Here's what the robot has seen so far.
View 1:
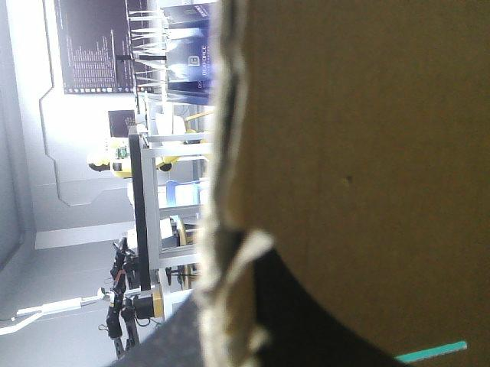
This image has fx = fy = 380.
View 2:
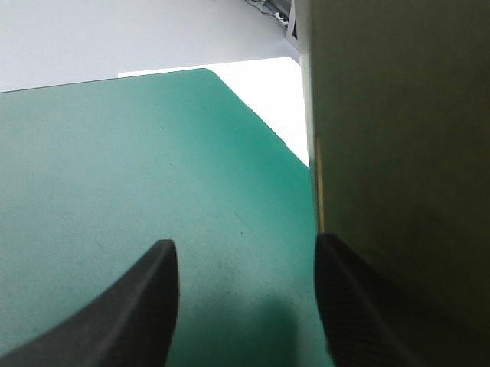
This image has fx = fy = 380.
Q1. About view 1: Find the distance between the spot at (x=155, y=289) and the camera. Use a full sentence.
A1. Measured from the camera, the spot at (x=155, y=289) is 1.66 meters away.

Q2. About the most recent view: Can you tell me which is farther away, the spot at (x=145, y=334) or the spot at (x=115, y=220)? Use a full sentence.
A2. Seen from the camera, of the spot at (x=145, y=334) and the spot at (x=115, y=220) the further one is the spot at (x=115, y=220).

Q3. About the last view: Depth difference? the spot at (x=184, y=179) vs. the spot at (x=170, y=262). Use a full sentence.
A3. The extra depth of the spot at (x=184, y=179) over the spot at (x=170, y=262) is 0.43 meters.

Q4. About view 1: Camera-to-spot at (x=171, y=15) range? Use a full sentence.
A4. The camera sees the spot at (x=171, y=15) at a depth of 2.16 meters.

